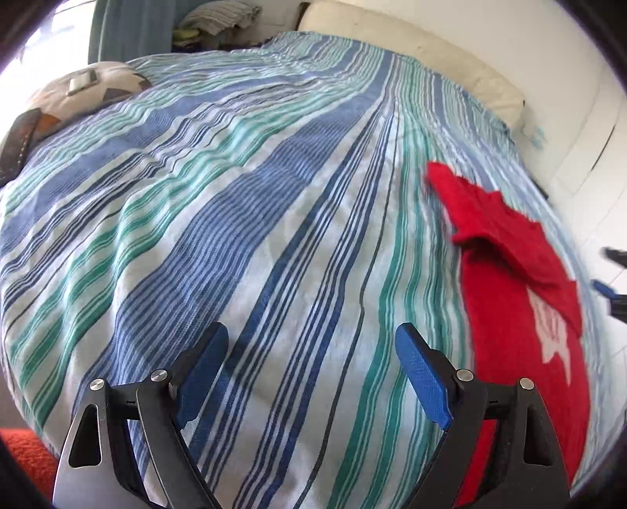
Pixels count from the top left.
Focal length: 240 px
Q1. Straight-line distance, the spot at (218, 206) to the spot at (229, 289) (inches)?
A1. 2.6 in

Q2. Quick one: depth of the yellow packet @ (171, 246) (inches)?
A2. no yellow packet in this image

Q3. Quick one: depth of the spot at (380, 187) (inches)?
A3. 9.3 in

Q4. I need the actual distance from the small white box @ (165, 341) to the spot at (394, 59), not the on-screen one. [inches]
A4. no small white box in view

